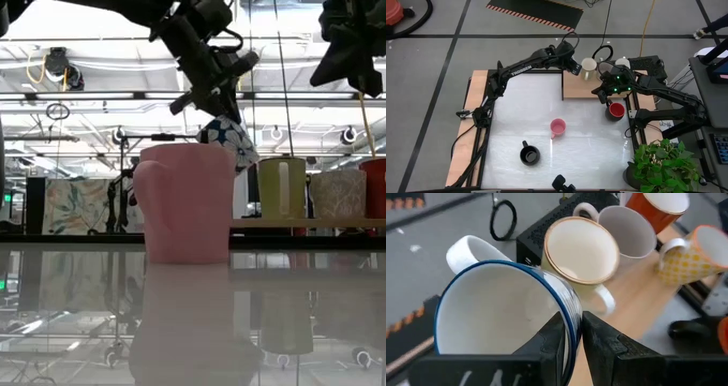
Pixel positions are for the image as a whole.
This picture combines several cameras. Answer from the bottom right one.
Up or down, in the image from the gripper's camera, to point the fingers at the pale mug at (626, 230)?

Up.

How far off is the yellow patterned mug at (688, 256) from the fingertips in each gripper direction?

Right 0.211 m, up 0.010 m and forward 0.200 m.

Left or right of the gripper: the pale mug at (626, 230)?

Right.

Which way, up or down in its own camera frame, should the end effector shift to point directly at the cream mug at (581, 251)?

Up.

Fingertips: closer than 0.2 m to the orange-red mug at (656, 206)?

No.

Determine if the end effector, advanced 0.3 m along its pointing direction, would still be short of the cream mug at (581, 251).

No.

